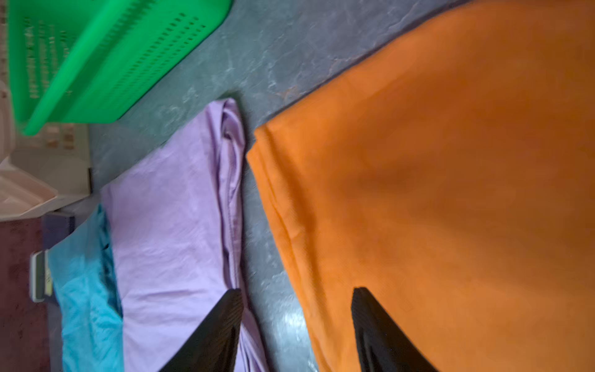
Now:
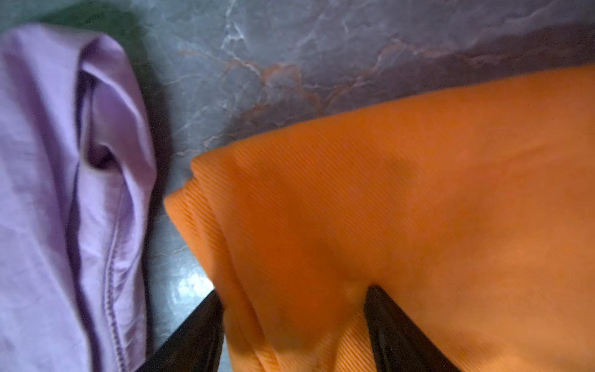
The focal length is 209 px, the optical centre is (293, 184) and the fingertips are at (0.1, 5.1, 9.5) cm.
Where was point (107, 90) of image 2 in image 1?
[230, 117]
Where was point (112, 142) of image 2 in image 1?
[230, 132]
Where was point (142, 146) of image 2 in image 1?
[240, 135]
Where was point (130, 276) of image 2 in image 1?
[235, 193]
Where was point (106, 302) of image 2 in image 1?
[227, 201]
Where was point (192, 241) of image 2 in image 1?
[255, 169]
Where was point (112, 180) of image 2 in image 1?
[230, 143]
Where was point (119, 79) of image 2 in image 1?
[233, 111]
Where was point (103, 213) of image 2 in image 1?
[227, 158]
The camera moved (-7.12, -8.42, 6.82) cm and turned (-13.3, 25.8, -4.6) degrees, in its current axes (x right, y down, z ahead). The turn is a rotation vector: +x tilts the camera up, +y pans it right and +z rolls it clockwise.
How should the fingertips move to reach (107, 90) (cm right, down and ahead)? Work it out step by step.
Match in image 1: (230, 117)
Lens distortion: small, but non-square pixels can throw off triangulation
Depth ~ 7.9 cm
Right of the camera ~ -7.1 cm
Down from the camera ~ -3.3 cm
Offset = (right, down, depth) - fingertips = (-7.1, -3.3, 7.9) - (0.1, 5.1, 9.5) = (-7.2, -8.4, -1.6) cm
Between the fingers? no
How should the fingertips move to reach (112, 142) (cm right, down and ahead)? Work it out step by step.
Match in image 1: (230, 132)
Lens distortion: small, but non-square pixels can throw off triangulation
Depth ~ 8.0 cm
Right of the camera = (x - centre x) * depth / focal length = (112 - 293) * 8.0 / 209 = -6.9 cm
Down from the camera = (y - centre y) * depth / focal length = (142 - 184) * 8.0 / 209 = -1.6 cm
Offset = (right, down, depth) - fingertips = (-6.9, -1.6, 8.0) - (0.1, 5.1, 9.5) = (-7.0, -6.7, -1.5) cm
Between the fingers? no
